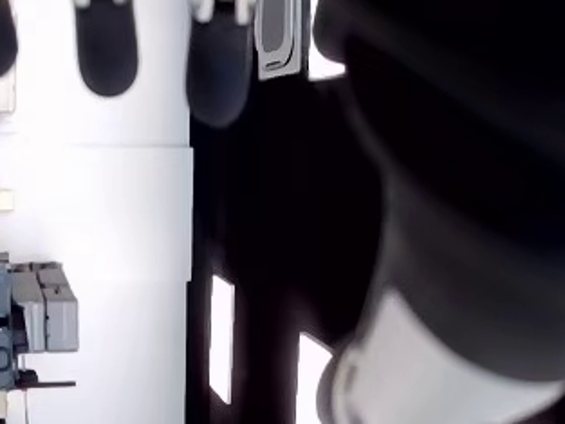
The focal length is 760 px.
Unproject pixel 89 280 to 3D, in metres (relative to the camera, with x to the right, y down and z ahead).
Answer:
(-1.068, 0.373, 4.092)

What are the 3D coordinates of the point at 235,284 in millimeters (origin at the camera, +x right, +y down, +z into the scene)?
(-239, 368, 3860)

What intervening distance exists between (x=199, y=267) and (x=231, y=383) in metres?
0.74

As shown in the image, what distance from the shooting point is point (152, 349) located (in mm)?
4183

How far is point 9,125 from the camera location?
155.73 inches

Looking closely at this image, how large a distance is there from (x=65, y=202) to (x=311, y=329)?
1.66 metres

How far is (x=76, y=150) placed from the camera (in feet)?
13.30

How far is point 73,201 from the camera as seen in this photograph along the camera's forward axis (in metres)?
4.06

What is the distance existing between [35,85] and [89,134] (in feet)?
1.37

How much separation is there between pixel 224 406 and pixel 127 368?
684 mm

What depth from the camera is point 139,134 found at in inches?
163.17

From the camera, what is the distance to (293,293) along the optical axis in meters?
3.36

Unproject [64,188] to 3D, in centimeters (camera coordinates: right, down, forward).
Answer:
(-119.4, -14.2, 404.0)

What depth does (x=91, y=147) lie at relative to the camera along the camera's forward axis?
13.371ft

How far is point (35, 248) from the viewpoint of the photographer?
401.0 cm

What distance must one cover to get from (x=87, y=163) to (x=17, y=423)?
5.011 feet

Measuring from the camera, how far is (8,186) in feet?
13.03

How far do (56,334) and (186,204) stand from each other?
3.724 feet
